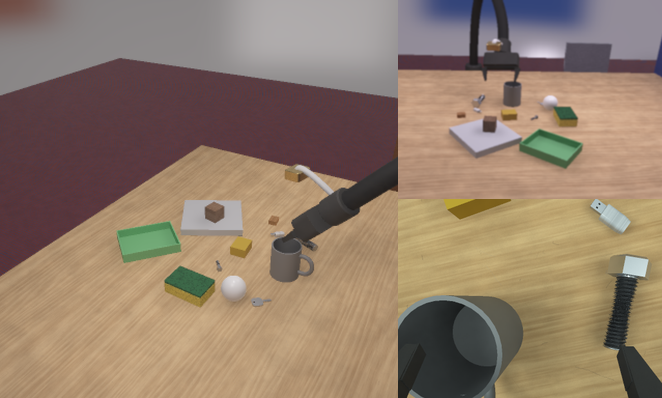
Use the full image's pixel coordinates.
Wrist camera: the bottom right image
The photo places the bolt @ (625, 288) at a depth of 18.6 cm.
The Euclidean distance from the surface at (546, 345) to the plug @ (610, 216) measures 12.8 cm.
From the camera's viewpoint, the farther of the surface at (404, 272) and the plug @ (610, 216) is the surface at (404, 272).
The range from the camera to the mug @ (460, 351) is 22.5 cm.
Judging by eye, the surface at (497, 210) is 22.4 cm from the camera.
